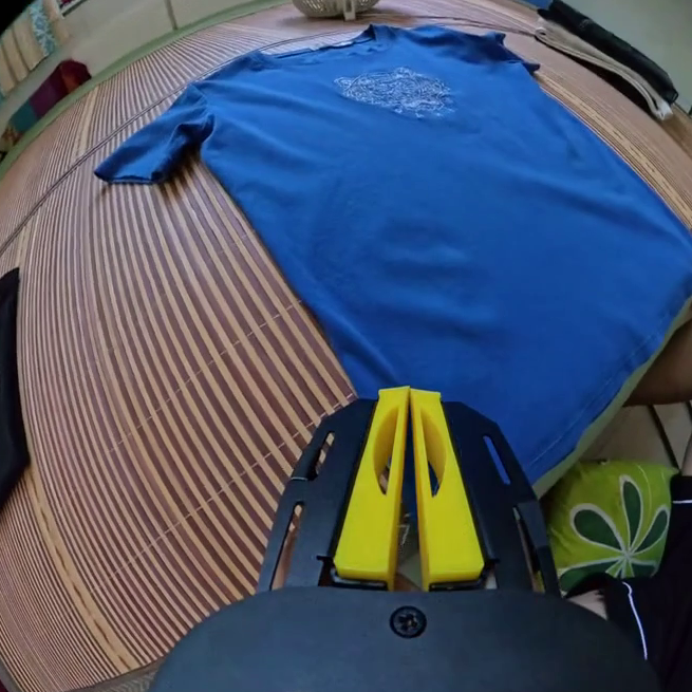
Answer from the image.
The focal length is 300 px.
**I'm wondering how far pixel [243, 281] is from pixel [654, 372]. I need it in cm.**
99.0 centimetres.

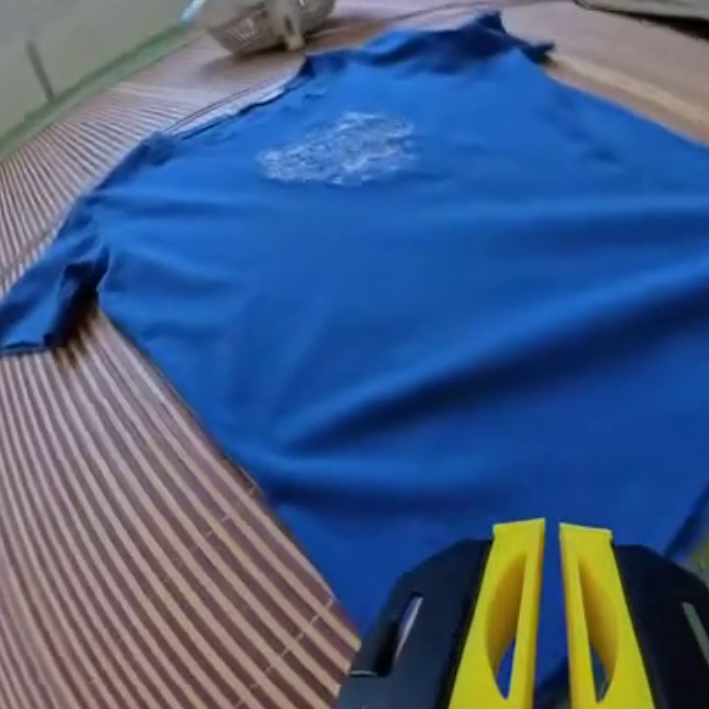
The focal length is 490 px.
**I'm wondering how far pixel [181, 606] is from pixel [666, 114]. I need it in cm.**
91.1 centimetres.

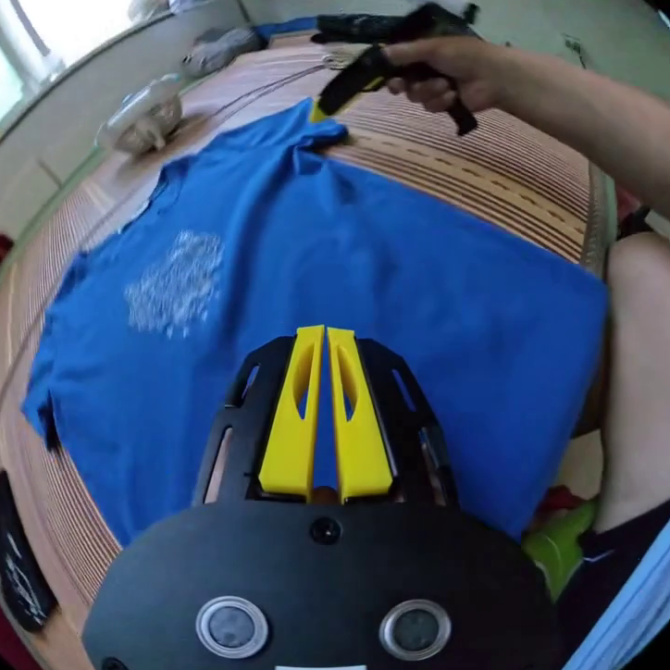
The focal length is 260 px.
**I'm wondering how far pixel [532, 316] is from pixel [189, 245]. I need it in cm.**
57.4 centimetres.

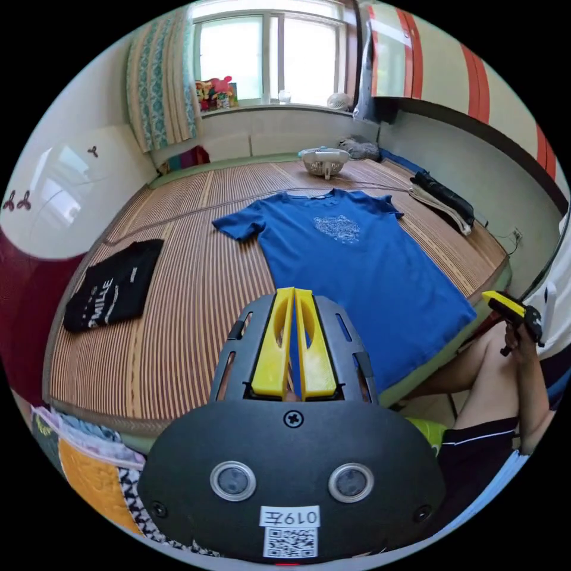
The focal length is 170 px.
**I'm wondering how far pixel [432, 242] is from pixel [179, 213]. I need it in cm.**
163.1 centimetres.

